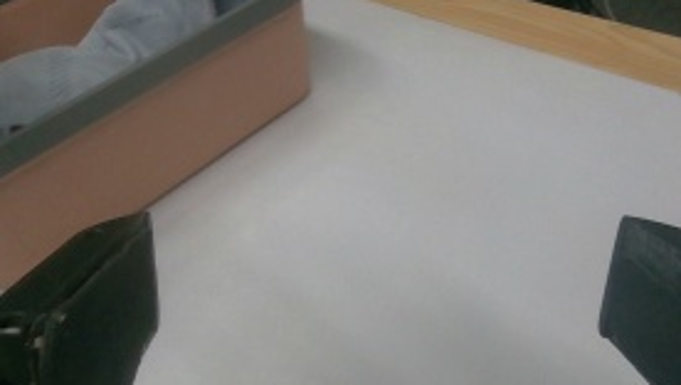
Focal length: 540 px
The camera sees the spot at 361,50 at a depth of sixteen inches.
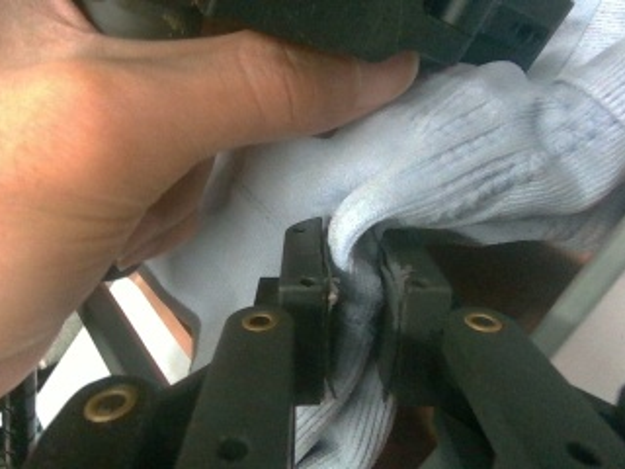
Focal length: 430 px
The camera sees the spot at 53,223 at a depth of three inches.
